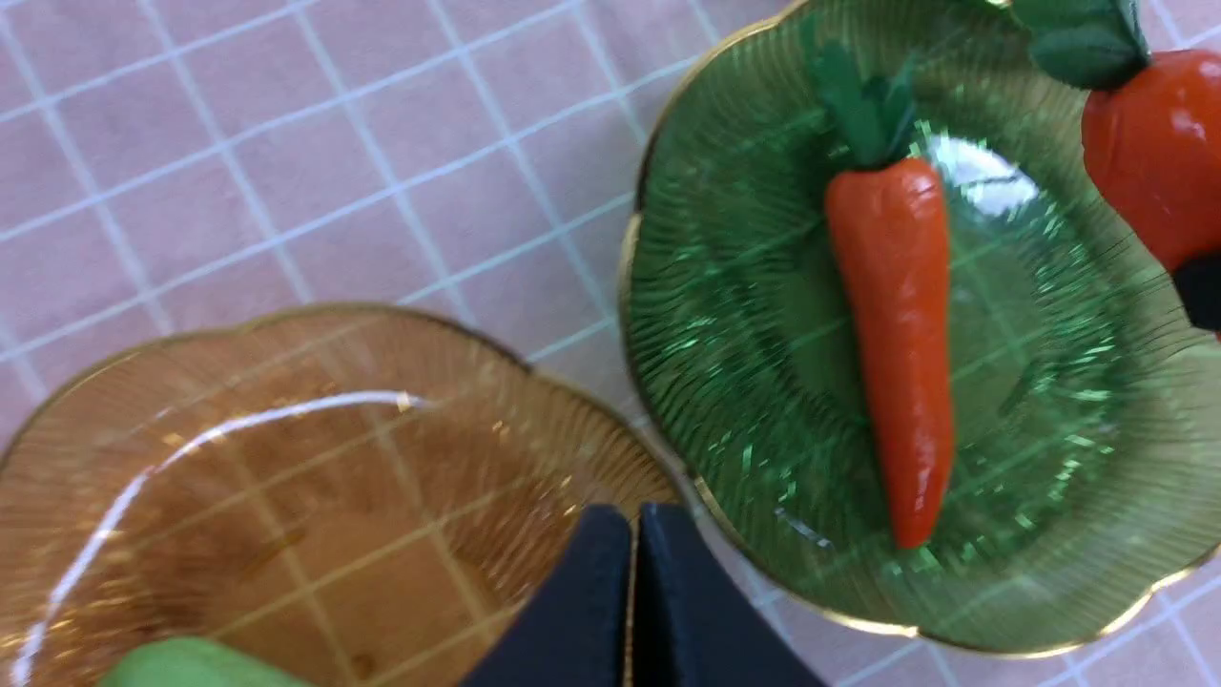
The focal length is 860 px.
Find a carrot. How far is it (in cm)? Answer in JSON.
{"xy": [883, 206], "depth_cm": 30.5}
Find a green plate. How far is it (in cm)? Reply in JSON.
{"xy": [1083, 507], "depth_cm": 33.4}
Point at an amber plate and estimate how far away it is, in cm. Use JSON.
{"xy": [299, 488], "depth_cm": 29.5}
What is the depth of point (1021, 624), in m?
0.30
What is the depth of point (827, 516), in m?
0.32
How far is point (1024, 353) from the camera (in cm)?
34.9
